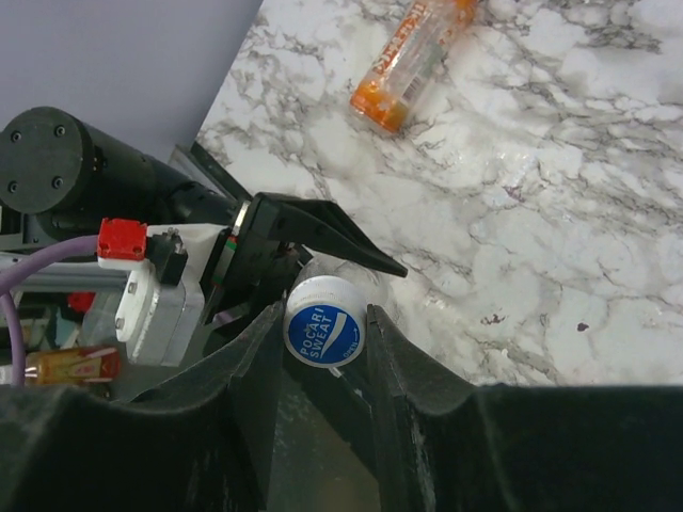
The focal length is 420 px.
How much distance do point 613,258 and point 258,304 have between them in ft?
1.051

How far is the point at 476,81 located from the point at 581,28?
107 millimetres

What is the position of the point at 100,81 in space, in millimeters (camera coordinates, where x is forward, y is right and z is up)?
(622, -367, 267)

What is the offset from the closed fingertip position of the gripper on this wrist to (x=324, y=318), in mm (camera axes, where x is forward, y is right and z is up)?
(-14, -1, 0)

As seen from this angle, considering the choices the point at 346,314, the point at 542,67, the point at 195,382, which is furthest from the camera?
the point at 542,67

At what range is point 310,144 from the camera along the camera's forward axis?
0.595m

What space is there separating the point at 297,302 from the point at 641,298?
36.2 centimetres

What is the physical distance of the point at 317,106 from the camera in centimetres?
59.2

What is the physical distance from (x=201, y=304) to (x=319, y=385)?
38.9cm

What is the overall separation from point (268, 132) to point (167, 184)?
39.4 centimetres

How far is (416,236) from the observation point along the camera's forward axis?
19.41 inches

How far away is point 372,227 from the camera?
52.7cm

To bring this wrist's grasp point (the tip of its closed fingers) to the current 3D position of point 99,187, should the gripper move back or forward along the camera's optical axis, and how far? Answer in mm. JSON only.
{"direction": "forward", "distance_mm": 72}

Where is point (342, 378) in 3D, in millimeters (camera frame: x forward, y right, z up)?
(535, -4, -152)

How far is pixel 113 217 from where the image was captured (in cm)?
24.3

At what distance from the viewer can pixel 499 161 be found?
44.5 cm

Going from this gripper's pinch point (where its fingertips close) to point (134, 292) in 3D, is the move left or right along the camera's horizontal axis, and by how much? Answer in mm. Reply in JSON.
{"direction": "left", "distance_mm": 93}

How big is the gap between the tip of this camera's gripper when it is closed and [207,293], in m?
0.124

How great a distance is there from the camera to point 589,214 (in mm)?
394

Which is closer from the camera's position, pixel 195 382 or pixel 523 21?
pixel 195 382

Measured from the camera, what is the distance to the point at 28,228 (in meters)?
0.289

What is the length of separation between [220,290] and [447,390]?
196 millimetres

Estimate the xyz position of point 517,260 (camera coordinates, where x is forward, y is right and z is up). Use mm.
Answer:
(428, 177, -2)

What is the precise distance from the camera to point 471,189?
460mm

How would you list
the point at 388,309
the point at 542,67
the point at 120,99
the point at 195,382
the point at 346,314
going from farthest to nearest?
the point at 120,99
the point at 388,309
the point at 542,67
the point at 346,314
the point at 195,382

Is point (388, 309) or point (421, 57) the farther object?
point (388, 309)

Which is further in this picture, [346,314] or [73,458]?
[346,314]
